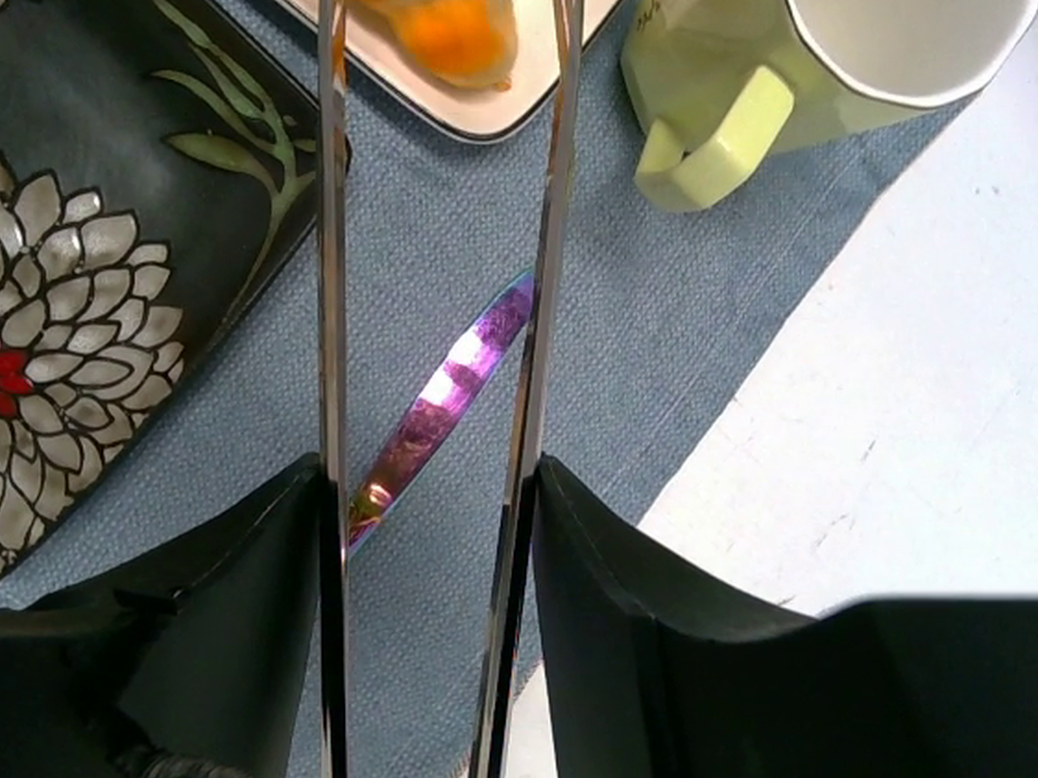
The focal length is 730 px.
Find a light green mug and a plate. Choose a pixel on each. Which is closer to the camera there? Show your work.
Light green mug: pixel (769, 45), depth ~ 18.6 cm
Plate: pixel (104, 148), depth ~ 23.7 cm
Compare the depths: 18.6 < 23.7
Answer: light green mug
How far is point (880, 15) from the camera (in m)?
0.188
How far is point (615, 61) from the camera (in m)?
0.274
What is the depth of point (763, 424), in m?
0.306
